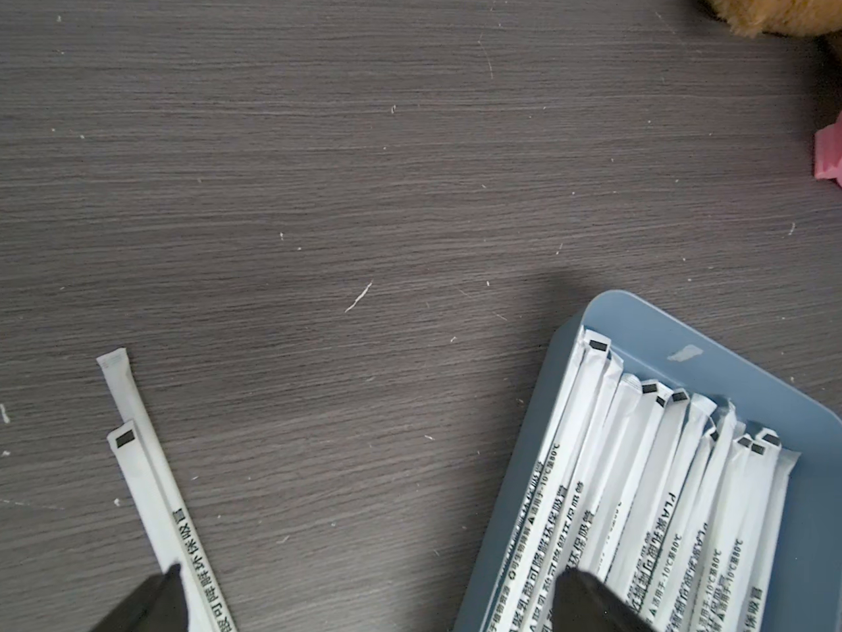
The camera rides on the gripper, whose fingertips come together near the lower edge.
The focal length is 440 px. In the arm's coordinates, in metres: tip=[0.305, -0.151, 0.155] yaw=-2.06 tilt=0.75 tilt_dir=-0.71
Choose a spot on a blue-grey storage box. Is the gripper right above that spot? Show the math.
Blue-grey storage box: pixel (812, 518)
Where the gripper would land: (306, 530)
Gap right in the image ≈ 0.291 m
Gap up in the image ≈ 0.000 m
Image right, in the arm's axes = (cos(yaw), sin(yaw)) = (cos(-2.06), sin(-2.06)) = (-0.470, -0.883)
Image up, in the arm's axes = (-sin(yaw), cos(yaw)) = (0.883, -0.470)
Move = gap right * image right + gap up * image up = 0.291 * (-0.470, -0.883) + 0.000 * (0.883, -0.470) = (-0.137, -0.257) m
Goal = tip + move = (0.305, -0.151) + (-0.137, -0.257) = (0.168, -0.408) m
Distance to move = sqrt((-0.137)^2 + (-0.257)^2) = 0.291 m
Lined up (within 0.02 m)? 0.291 >= 0.02, so no
